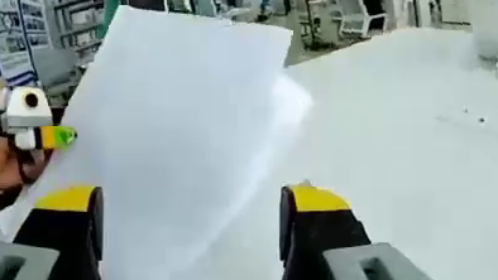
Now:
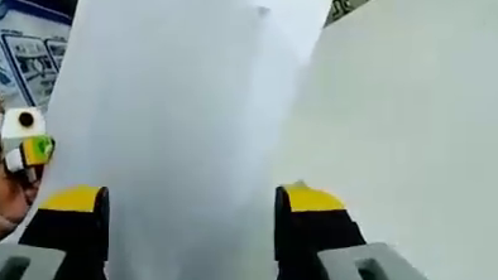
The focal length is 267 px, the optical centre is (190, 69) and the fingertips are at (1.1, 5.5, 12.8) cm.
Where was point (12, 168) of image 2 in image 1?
[21, 145]
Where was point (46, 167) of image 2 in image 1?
[56, 151]
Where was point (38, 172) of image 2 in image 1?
[47, 154]
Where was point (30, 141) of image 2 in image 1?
[51, 129]
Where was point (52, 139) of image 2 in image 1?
[75, 132]
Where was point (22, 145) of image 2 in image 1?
[38, 129]
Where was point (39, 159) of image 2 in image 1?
[57, 145]
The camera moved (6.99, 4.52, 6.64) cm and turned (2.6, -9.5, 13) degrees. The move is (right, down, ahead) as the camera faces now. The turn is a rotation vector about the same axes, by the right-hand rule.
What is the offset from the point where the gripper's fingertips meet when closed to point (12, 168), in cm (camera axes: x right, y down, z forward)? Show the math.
In image 1: (21, 145)
Lens distortion: too large to triangulate
Estimated depth ≈ 23.4 cm
Right of the camera ≈ -20.0 cm
Down from the camera ≈ 11.2 cm
From the fingertips = (right, down, depth) − fingertips = (-20.0, 11.2, 23.4) − (1.1, 5.5, 12.8) = (-21.1, 5.7, 10.6) cm
Between the fingers? no
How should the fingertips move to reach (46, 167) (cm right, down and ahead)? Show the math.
In image 1: (56, 151)
Lens distortion: too large to triangulate
Estimated depth ≈ 22.3 cm
Right of the camera ≈ -14.3 cm
Down from the camera ≈ 9.7 cm
From the fingertips = (right, down, depth) − fingertips = (-14.3, 9.7, 22.3) − (1.1, 5.5, 12.8) = (-15.4, 4.2, 9.5) cm
Between the fingers? no
